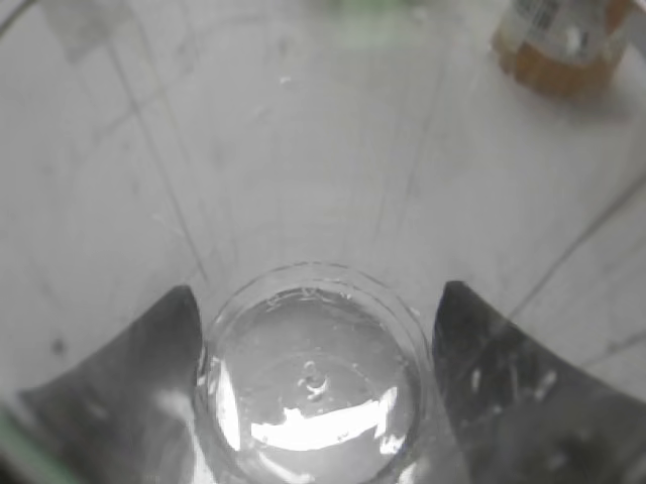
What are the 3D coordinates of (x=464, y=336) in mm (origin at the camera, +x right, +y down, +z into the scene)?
(28, 23, 101)

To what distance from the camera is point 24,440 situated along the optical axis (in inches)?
2.50

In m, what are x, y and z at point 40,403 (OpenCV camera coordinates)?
(-0.042, 0.027, 0.074)

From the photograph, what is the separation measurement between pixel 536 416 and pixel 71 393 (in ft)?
0.23

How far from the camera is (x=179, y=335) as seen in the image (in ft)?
0.34

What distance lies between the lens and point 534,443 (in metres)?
0.07

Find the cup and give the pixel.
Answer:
(314,387)

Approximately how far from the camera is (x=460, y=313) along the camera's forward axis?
0.343ft

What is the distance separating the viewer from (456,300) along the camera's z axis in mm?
111

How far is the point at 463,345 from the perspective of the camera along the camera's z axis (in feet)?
0.33

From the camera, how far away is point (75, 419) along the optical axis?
69 mm

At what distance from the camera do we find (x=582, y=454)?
0.197 feet

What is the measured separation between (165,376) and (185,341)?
0.038 ft

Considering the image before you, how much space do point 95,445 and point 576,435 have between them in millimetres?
64
